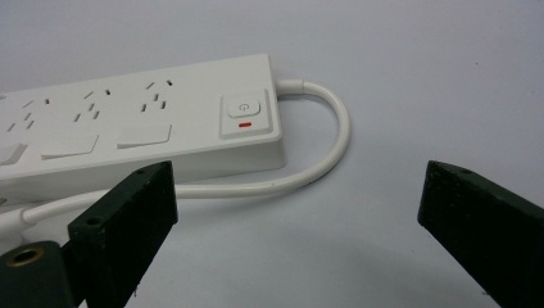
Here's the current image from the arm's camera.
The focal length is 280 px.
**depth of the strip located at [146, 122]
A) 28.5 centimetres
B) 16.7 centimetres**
B)

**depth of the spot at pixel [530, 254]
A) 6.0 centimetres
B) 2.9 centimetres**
A)

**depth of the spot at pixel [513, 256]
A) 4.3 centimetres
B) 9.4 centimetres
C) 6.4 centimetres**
C)

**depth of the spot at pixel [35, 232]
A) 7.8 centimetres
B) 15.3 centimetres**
B)

